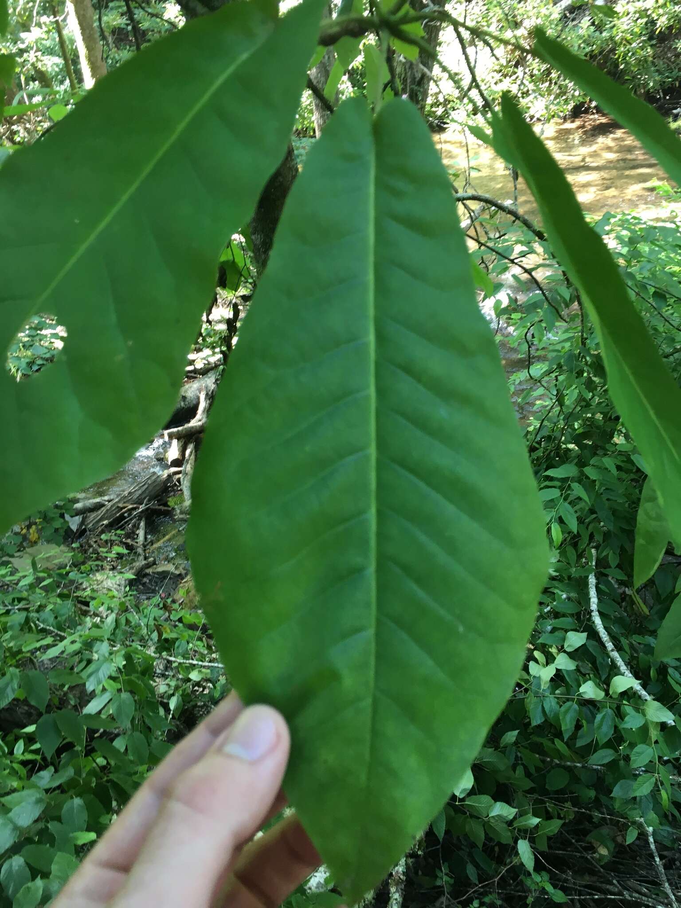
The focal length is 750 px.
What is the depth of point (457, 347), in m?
0.22
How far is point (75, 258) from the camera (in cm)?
22.9
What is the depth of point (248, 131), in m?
0.23
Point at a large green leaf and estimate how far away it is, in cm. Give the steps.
Pixel: (369, 497)
Endpoints: (358, 99), (374, 883)
Apparent size = sqrt((374 - 358)**2 + (883 - 99)**2) = 784 px
True size ~ 23.0 cm
Depth = focal length * true size / apparent size = 750 * 23.0 / 784 = 22.0 cm
